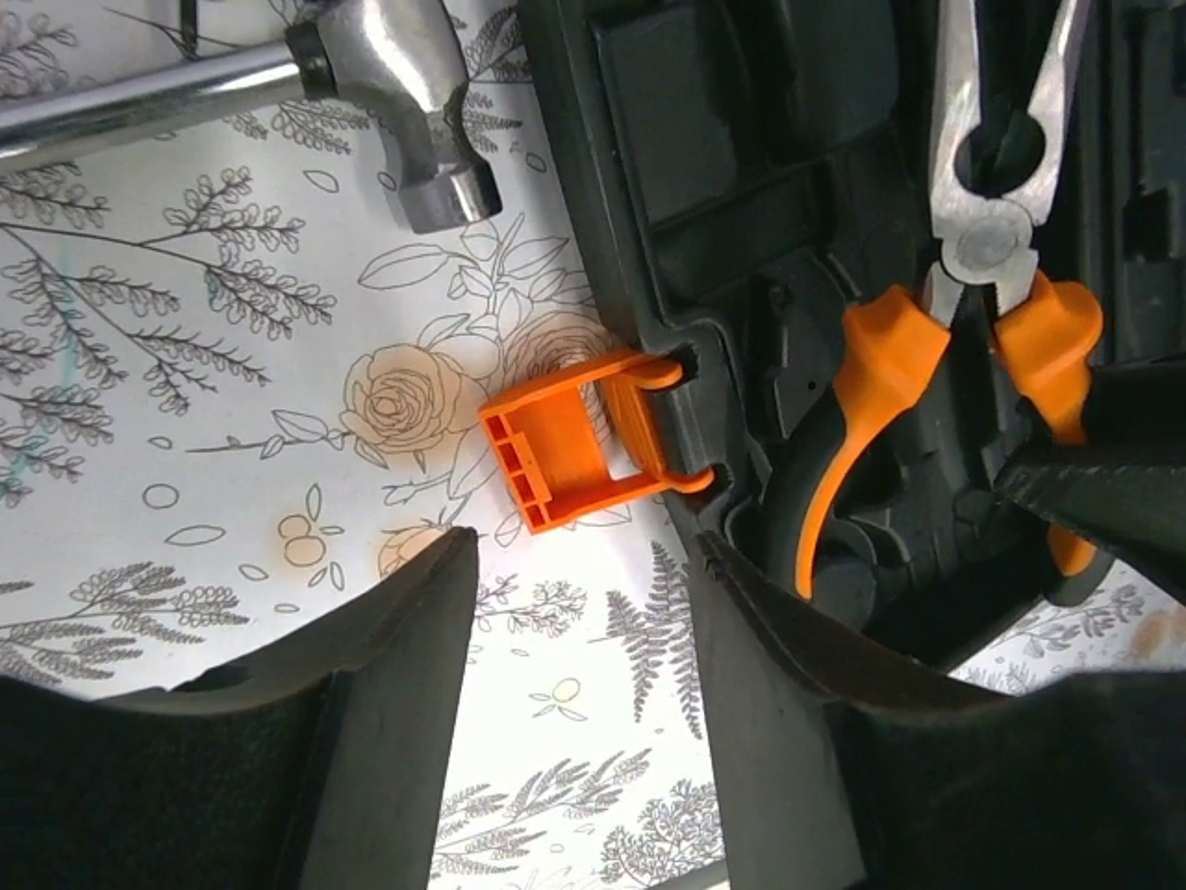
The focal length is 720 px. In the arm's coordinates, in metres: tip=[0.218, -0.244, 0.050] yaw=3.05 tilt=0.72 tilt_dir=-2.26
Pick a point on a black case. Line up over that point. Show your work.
Black case: pixel (738, 139)
Where the gripper would land: (522, 494)
Error right in the picture ~ 0.047 m
Error up in the picture ~ 0.081 m
Picture right, in the arm's axes = (cos(yaw), sin(yaw)) = (cos(3.05), sin(3.05)) = (-0.996, 0.091)
Picture up, in the arm's axes = (-sin(yaw), cos(yaw)) = (-0.091, -0.996)
Move = error right * picture right + error up * picture up = 0.047 * (-0.996, 0.091) + 0.081 * (-0.091, -0.996) = (-0.054, -0.076) m
New position = tip + move = (0.218, -0.244) + (-0.054, -0.076) = (0.164, -0.320) m
Distance to move = sqrt((-0.054)**2 + (-0.076)**2) = 0.093 m
Lined up to begin with (within 0.02 m)? 0.093 >= 0.02, so no
